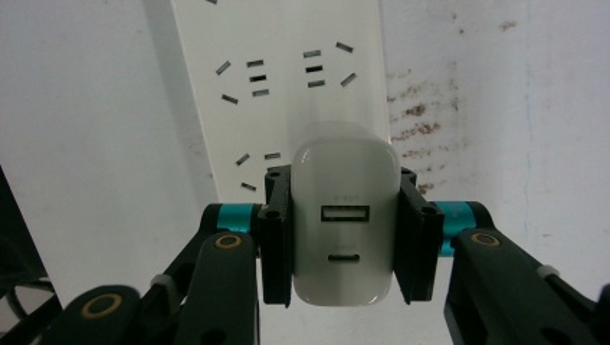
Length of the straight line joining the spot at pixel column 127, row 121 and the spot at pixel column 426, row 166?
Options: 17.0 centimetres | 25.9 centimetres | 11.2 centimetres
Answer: 17.0 centimetres
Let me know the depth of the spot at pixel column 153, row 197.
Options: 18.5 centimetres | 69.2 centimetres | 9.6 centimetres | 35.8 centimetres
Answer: 18.5 centimetres
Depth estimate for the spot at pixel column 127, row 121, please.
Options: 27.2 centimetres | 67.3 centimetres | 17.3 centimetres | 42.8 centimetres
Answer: 17.3 centimetres
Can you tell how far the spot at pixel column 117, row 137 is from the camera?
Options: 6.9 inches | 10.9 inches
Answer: 6.9 inches
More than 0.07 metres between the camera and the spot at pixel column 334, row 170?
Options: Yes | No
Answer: Yes
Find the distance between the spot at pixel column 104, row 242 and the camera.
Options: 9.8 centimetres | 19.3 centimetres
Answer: 19.3 centimetres
